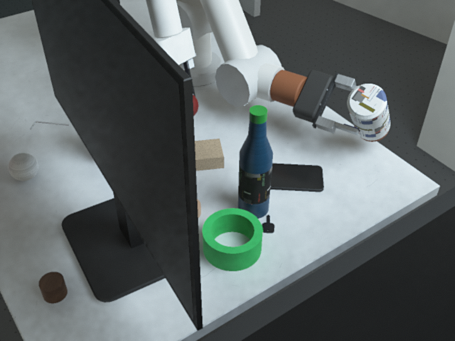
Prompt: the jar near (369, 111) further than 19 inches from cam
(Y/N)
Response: Y

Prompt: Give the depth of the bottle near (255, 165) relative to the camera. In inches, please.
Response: 37.7 inches

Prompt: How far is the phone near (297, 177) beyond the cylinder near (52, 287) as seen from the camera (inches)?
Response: 9.3 inches

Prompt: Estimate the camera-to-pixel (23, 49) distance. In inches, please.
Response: 59.6 inches

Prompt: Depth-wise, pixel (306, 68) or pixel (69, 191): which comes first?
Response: pixel (69, 191)

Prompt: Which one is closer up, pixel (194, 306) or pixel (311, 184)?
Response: pixel (194, 306)

